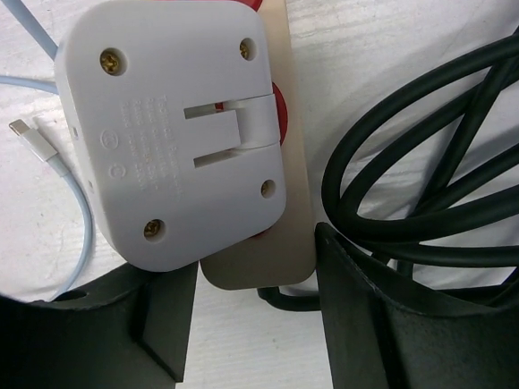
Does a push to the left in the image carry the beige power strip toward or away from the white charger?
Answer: toward
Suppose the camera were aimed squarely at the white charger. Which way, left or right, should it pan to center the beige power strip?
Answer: right
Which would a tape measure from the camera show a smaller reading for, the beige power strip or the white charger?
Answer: the white charger
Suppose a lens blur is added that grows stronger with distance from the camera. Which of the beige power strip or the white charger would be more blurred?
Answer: the beige power strip
